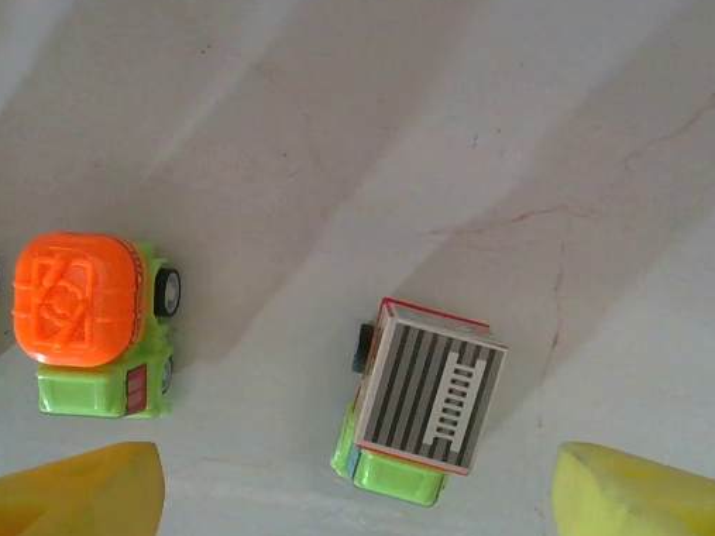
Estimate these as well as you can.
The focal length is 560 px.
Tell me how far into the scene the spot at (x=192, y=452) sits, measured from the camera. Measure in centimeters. 15.4
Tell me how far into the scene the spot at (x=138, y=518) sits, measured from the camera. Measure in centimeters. 8.5
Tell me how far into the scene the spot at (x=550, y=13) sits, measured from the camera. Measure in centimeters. 14.6
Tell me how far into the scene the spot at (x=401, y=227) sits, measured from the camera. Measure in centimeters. 14.9
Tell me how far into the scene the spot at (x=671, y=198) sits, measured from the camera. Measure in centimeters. 14.7
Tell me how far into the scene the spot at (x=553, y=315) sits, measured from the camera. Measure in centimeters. 15.0
